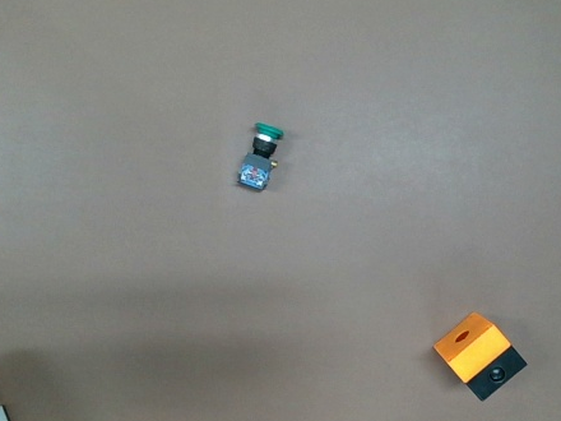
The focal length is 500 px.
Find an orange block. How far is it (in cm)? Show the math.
Pixel: (477, 342)
Edges: (449, 365), (495, 326)
Size in the image = √((495 - 449)² + (365 - 326)²) = 60 px
Real size ≈ 7.1 cm
Depth = focal length × real size / size in the image = 500 × 7.1 / 60 = 59.2 cm
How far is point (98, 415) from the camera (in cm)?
67.3
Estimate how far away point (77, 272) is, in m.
0.652
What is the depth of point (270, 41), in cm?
61.9
